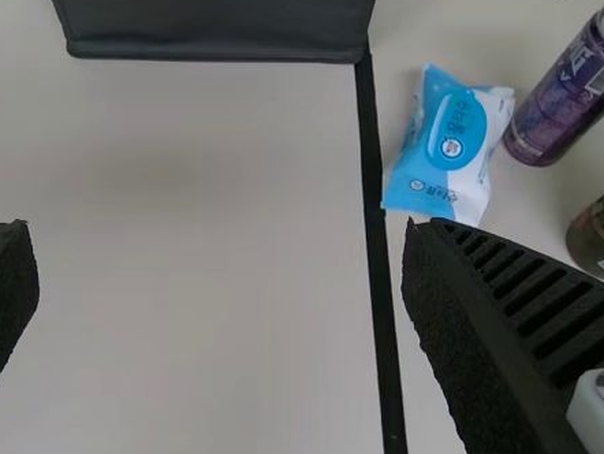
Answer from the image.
- pixel of the purple can: [575, 89]
